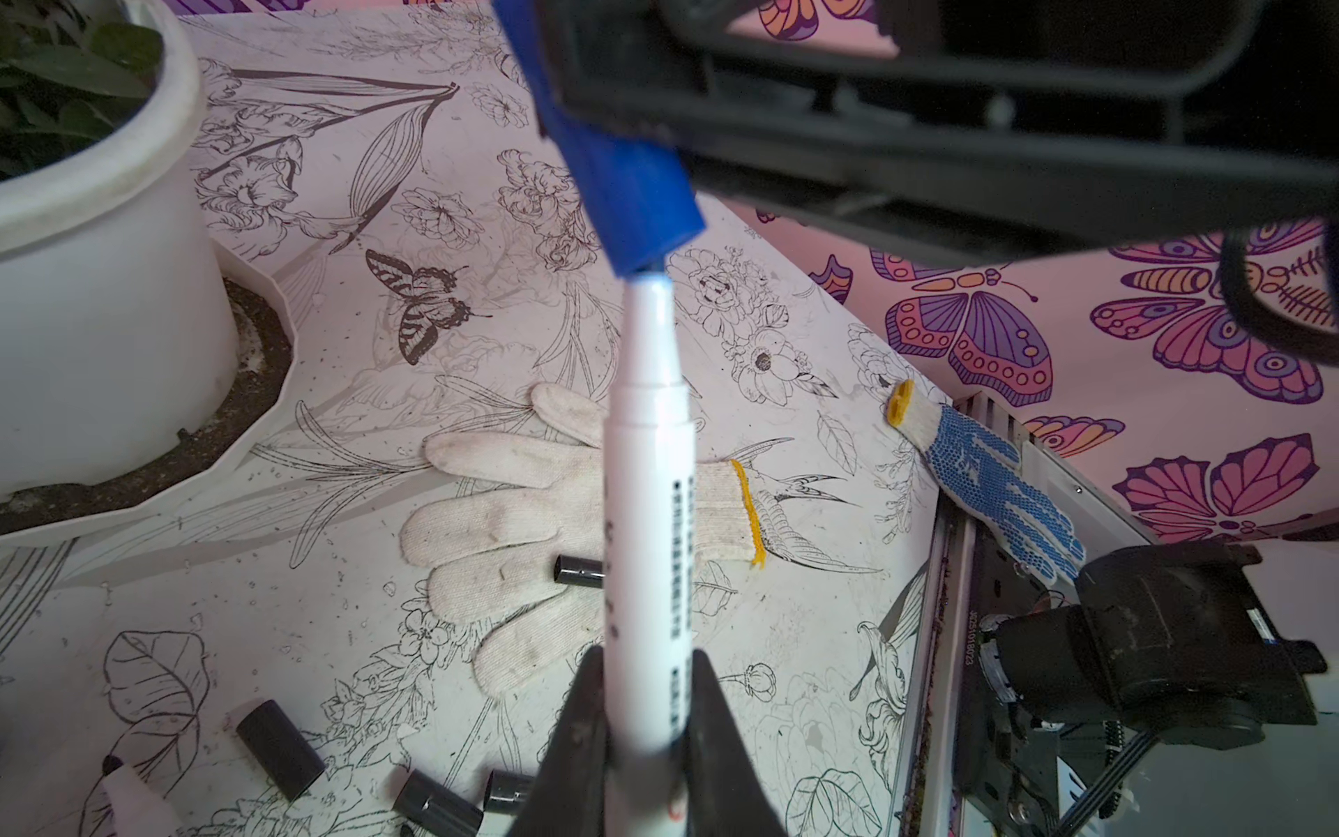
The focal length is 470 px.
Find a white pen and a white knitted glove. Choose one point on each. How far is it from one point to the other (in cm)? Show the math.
White pen: pixel (648, 428), depth ≈ 6.4 cm
White knitted glove: pixel (490, 542), depth ≈ 25.0 cm
Gap across the image ≈ 10.4 cm
Depth gap = 25.0 − 6.4 = 18.6 cm
Distance = √(gap across the image² + depth gap²) = √(10.4² + 18.6²) = 21.3 cm
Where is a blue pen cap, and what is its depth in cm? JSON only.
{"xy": [630, 176], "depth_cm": 5.7}
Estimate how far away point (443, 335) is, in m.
0.309
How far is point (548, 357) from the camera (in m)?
0.334
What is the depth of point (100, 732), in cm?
17.0
